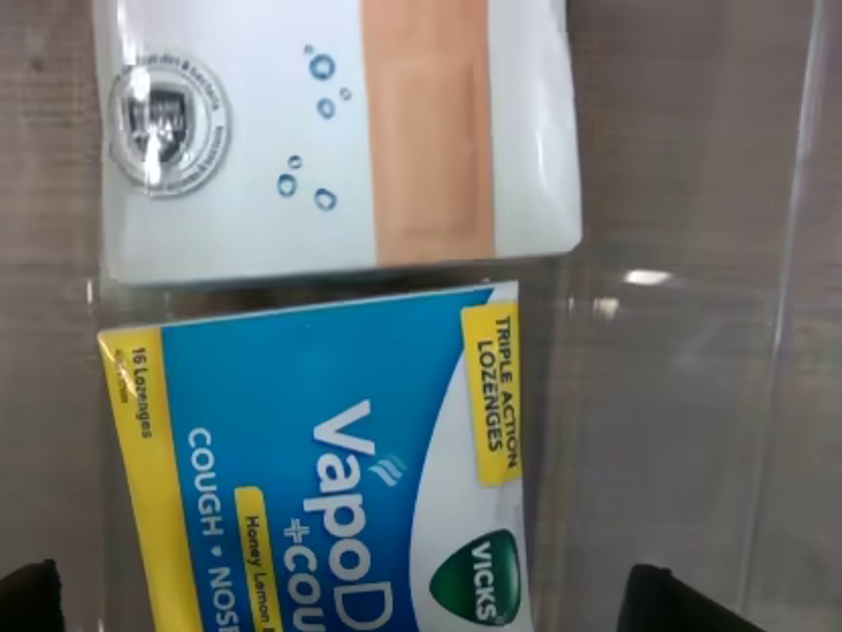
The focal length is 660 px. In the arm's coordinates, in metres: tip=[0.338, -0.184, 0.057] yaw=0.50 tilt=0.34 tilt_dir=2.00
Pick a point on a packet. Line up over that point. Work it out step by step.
Packet: at (318, 422)
Spot straight below the gripper: (335, 535)
Offset right in the picture ≈ -0.003 m
Offset up in the picture ≈ 0.021 m
Picture right, in the arm's axes = (cos(yaw), sin(yaw)) = (cos(0.50), sin(0.50)) = (0.878, 0.479)
Picture up, in the arm's axes = (-sin(yaw), cos(yaw)) = (-0.479, 0.878)
Move = offset right × picture right + offset up × picture up = -0.003 × (0.878, 0.479) + 0.021 × (-0.479, 0.878) = (-0.013, 0.017) m
Target = tip + move = (0.338, -0.184) + (-0.013, 0.017) = (0.325, -0.167) m
Length of the move = √((-0.013)² + 0.017²) = 0.021 m
Lined up already (within 0.02 m)? 0.021 ≥ 0.02, so no
